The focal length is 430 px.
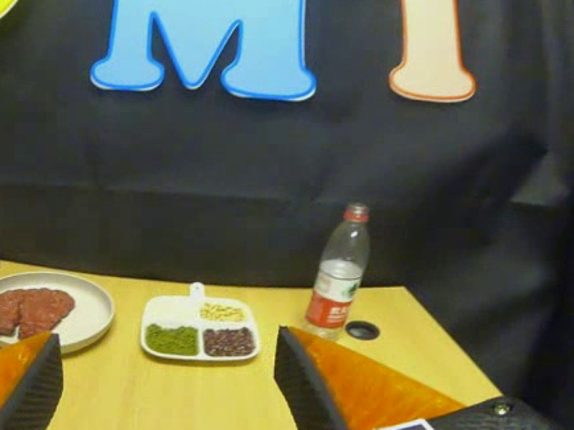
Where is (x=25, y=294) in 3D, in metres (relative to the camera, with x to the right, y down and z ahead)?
(-0.359, 0.142, 0.511)

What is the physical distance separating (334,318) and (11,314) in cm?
44.1

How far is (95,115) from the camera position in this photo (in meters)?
0.583

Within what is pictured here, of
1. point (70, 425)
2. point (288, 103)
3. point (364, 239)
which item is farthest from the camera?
point (288, 103)

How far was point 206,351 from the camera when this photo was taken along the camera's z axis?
516 mm

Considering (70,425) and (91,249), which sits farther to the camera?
(91,249)

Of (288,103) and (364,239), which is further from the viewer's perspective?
(288,103)

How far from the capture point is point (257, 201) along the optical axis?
0.679 m

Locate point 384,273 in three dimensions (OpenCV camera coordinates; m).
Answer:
(0.183, 0.123, 0.765)

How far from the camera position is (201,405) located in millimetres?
434

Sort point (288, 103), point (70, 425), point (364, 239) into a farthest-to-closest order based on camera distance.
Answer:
point (288, 103), point (364, 239), point (70, 425)

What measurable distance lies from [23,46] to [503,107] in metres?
0.850

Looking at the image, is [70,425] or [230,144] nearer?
[70,425]

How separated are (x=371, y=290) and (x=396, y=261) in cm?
7.3

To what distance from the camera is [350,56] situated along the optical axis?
631mm

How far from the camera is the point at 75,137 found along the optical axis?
0.588 metres

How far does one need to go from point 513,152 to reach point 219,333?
63.6 centimetres

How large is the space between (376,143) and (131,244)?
44.7 centimetres

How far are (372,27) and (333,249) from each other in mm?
403

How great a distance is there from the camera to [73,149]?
0.593 metres

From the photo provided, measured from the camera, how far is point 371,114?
2.185ft

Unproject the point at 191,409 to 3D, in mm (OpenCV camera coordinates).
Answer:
(-89, 251, 424)

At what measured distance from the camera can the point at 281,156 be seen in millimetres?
662
